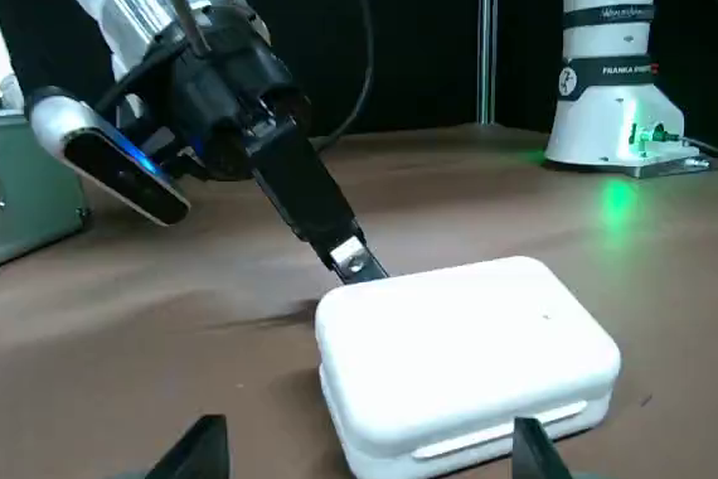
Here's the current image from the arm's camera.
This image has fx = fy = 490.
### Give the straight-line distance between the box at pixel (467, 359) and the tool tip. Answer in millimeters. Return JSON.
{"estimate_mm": 41}

